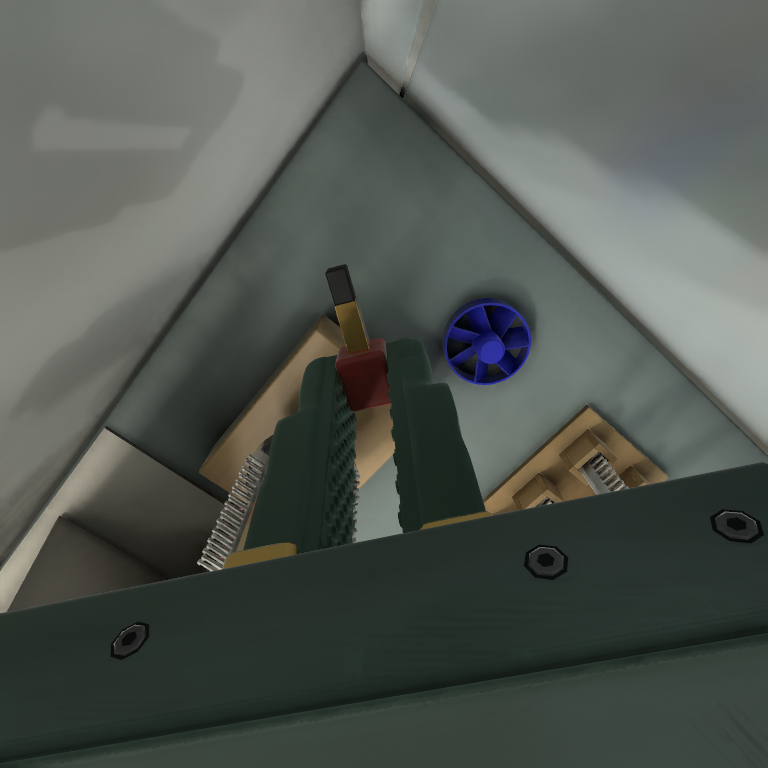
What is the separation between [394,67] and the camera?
239mm

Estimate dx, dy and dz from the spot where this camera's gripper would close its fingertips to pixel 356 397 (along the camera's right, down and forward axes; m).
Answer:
(-0.004, 0.006, -0.012)

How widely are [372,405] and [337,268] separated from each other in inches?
1.51

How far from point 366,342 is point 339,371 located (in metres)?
0.011

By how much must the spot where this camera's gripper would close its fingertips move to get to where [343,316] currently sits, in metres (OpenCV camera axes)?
(-0.007, -0.016, -0.016)

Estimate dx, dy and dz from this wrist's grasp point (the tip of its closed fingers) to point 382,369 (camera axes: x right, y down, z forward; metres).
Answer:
(0.004, -0.002, -0.015)

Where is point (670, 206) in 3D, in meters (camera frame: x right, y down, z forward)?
(0.070, -0.043, 0.123)

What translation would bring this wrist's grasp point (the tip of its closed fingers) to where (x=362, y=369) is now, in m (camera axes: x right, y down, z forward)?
(-0.002, -0.002, -0.015)

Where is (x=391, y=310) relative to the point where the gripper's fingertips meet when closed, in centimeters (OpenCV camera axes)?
(0.9, -4.2, 15.6)

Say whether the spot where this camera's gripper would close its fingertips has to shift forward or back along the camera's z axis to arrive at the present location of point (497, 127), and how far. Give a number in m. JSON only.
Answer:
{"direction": "forward", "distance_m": 0.034}

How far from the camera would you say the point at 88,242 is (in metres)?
0.122

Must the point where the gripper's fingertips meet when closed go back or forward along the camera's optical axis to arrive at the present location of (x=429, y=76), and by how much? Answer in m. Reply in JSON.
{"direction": "forward", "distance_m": 0.048}

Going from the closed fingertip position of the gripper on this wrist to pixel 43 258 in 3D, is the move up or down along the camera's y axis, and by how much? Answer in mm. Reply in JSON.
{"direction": "up", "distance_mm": 24}

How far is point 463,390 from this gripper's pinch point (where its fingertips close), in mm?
186

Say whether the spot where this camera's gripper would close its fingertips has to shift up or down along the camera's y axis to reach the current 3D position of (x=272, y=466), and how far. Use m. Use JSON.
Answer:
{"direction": "down", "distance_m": 0.020}

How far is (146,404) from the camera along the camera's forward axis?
1.086 feet

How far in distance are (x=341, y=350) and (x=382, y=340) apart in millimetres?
12

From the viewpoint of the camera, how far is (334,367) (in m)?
0.141

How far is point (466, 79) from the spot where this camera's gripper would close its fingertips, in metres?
0.102

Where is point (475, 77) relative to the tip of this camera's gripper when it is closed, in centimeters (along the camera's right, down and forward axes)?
(3.2, -9.2, 0.4)
